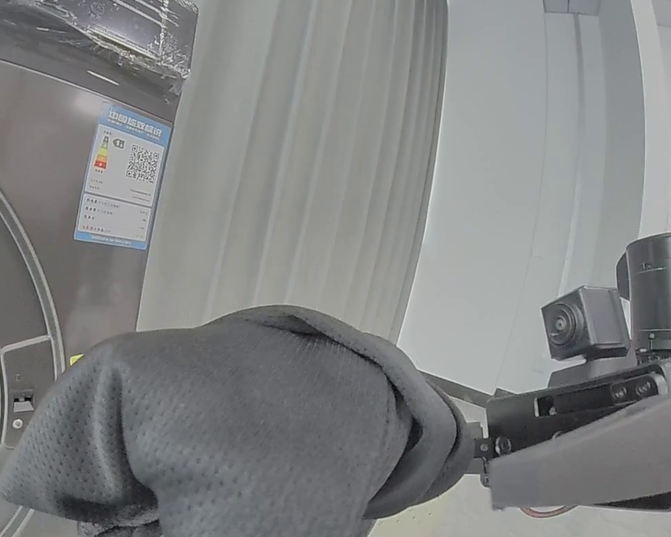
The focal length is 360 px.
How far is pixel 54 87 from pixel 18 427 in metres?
0.267

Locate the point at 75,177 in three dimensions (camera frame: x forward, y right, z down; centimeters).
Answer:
(20.8, -18.3, -7.1)

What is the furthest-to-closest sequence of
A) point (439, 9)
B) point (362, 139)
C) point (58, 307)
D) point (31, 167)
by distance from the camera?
point (439, 9) → point (362, 139) → point (58, 307) → point (31, 167)

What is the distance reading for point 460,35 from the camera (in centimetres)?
242.6

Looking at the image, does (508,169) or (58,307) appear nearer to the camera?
(58,307)

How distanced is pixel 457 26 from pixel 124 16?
116.97 inches

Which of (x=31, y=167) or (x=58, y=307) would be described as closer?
(x=31, y=167)

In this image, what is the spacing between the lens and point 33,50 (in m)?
0.160

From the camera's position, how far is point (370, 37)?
1.393m

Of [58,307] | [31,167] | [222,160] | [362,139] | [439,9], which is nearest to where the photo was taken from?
[31,167]

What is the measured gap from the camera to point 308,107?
1.112m

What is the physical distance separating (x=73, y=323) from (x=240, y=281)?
78.3 cm

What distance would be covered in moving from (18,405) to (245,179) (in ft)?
2.714

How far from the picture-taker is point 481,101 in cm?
236.7

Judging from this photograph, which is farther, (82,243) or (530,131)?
(530,131)

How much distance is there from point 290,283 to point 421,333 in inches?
58.42

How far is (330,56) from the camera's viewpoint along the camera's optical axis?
116.7 cm

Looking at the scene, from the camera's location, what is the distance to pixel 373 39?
141.4 centimetres

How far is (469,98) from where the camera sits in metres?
2.403

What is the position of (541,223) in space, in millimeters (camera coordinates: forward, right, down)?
(2222, 1337, -301)

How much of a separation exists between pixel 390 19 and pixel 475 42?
122.9 cm

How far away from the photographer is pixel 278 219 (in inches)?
42.70

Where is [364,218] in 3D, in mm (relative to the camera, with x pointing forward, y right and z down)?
(1590, 128, -217)
